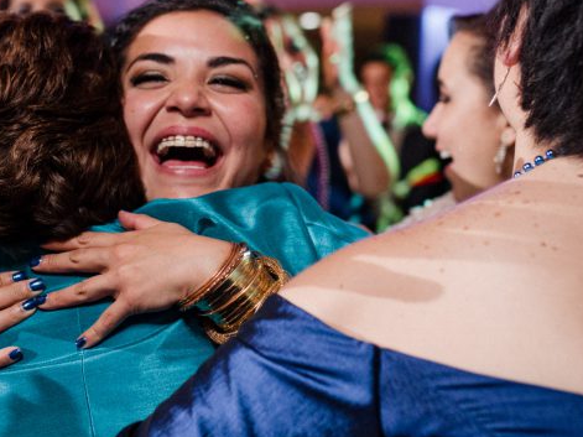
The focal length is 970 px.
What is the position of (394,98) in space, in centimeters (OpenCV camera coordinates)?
(56, -66, 538)

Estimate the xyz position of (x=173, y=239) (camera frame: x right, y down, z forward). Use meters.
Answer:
(-0.15, 0.03, 1.26)

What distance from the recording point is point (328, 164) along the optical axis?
4232 millimetres

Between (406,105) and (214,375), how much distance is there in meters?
4.57

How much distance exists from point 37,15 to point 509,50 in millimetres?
672

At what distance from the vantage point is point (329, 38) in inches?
131

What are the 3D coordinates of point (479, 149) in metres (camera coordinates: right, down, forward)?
(0.42, -0.16, 2.22)

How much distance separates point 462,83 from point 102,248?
1195mm

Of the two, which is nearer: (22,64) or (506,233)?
(506,233)

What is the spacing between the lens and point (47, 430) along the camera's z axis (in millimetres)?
1153

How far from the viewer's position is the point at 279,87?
179cm

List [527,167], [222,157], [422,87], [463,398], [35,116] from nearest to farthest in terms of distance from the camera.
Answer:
1. [463,398]
2. [527,167]
3. [35,116]
4. [222,157]
5. [422,87]

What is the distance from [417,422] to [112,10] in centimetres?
841

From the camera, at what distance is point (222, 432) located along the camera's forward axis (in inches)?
36.6

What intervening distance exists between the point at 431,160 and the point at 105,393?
1944 mm

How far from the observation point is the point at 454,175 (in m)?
2.28

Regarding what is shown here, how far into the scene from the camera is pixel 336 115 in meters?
3.90

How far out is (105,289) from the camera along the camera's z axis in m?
1.20

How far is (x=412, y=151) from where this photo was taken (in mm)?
3459

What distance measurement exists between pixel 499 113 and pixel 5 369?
134 cm

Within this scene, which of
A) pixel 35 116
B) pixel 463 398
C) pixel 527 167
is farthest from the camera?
pixel 35 116

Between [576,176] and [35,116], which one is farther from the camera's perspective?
[35,116]

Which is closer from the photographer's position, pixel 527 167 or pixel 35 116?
pixel 527 167
